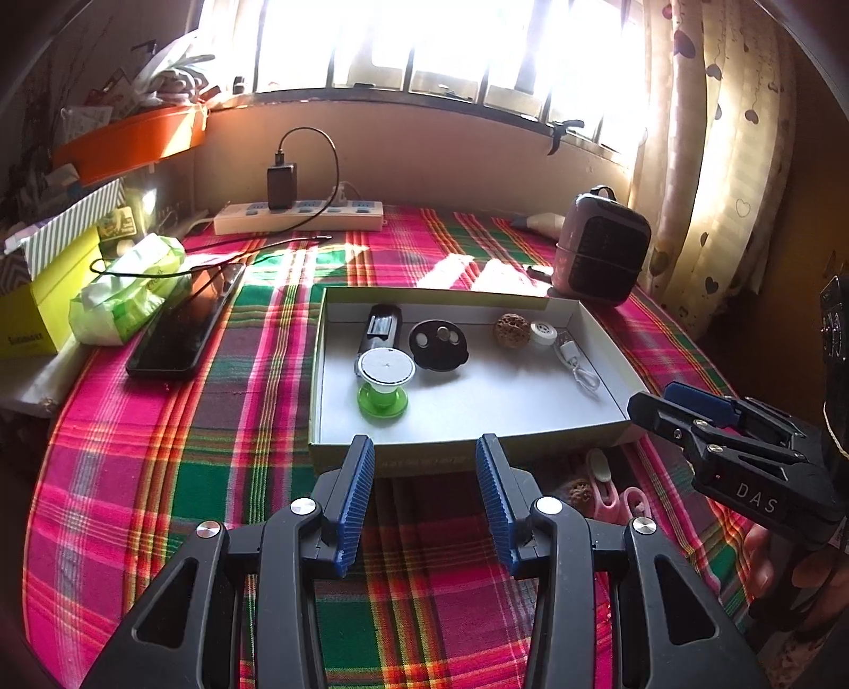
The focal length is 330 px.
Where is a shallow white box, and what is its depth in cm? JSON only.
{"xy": [424, 294], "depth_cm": 26.6}
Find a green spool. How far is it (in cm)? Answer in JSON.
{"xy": [382, 382], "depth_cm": 18.4}
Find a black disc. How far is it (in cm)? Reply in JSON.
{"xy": [440, 345], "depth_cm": 24.2}
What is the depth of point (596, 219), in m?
0.304
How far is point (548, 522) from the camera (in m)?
0.072
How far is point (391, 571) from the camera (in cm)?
13.7
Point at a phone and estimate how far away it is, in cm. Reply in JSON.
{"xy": [180, 329], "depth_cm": 22.2}
